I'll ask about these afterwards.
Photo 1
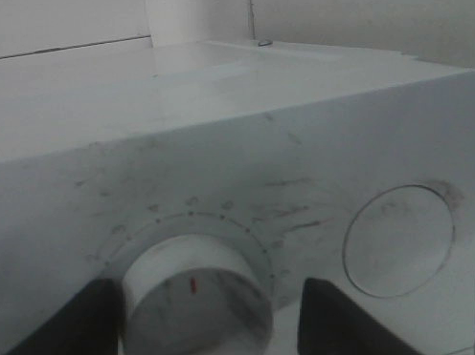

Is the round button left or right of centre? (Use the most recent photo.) right
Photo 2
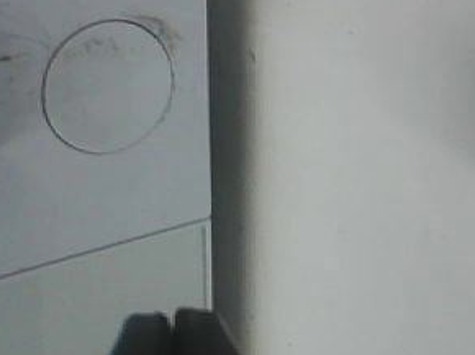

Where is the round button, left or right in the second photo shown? left
